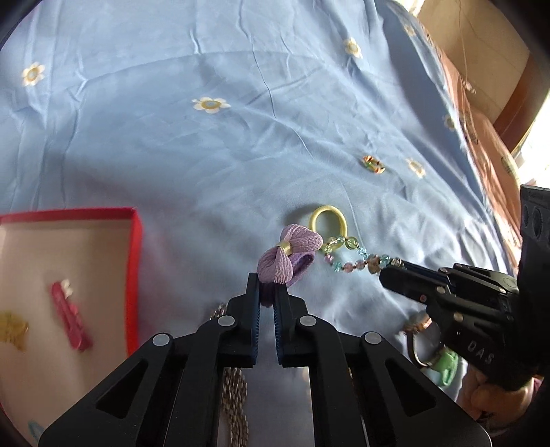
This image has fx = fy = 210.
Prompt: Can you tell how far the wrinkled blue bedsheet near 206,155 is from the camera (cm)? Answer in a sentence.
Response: The range from the camera to the wrinkled blue bedsheet near 206,155 is 18.4 cm.

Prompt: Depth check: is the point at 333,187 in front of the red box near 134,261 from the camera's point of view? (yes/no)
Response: no

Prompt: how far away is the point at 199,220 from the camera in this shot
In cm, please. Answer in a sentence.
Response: In camera coordinates, the point at 199,220 has a depth of 16.5 cm.

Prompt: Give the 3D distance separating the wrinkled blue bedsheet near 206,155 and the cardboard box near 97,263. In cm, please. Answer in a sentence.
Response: A string stretched from the wrinkled blue bedsheet near 206,155 to the cardboard box near 97,263 would measure 13.6 cm.

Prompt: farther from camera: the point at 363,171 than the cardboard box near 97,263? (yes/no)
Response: yes

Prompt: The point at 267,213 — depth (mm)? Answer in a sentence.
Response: The point at 267,213 lies at roughly 176 mm from the camera.

